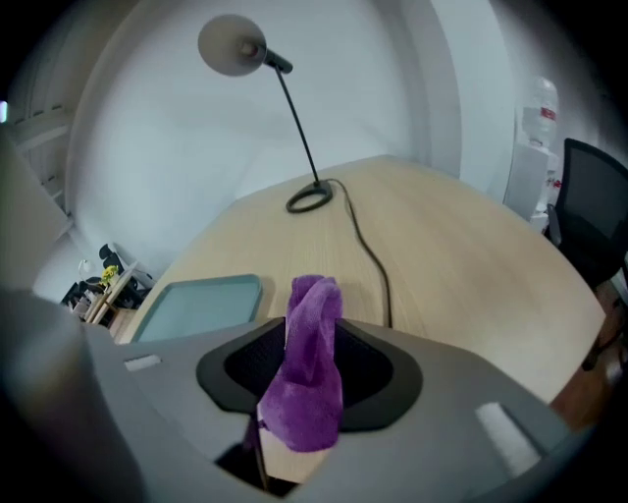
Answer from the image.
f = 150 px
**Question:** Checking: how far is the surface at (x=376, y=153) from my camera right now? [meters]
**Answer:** 0.695 m

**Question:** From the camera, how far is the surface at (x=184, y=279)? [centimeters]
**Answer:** 31.0 cm

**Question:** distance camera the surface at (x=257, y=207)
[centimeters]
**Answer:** 55.2 cm

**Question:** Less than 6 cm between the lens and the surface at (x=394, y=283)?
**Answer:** no

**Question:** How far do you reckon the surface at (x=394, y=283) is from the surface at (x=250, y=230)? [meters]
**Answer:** 0.371 m

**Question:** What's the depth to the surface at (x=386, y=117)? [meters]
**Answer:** 0.571 m

